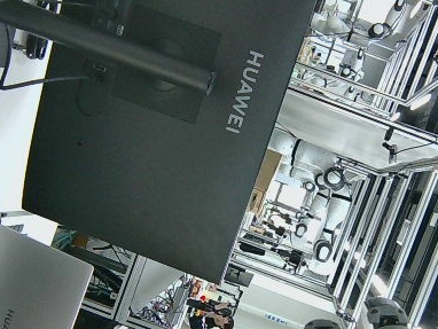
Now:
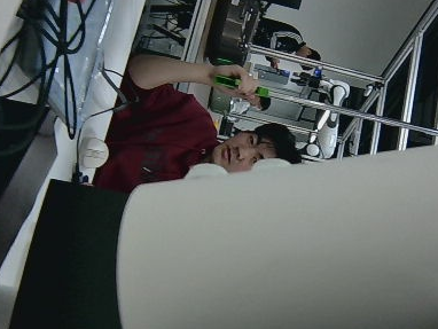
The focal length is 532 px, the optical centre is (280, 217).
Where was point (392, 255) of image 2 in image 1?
out of view
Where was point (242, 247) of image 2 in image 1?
out of view
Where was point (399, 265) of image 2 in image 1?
out of view
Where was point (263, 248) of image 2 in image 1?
out of view
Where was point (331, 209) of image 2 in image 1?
out of view
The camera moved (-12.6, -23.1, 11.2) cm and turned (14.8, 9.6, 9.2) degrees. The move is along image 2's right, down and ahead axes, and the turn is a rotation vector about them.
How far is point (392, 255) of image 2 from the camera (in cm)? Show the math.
Match in image 1: out of view, so can't triangulate
Depth ~ 11.5 cm
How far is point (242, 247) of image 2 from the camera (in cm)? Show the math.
Match in image 1: out of view, so can't triangulate
Depth ~ 12.1 cm
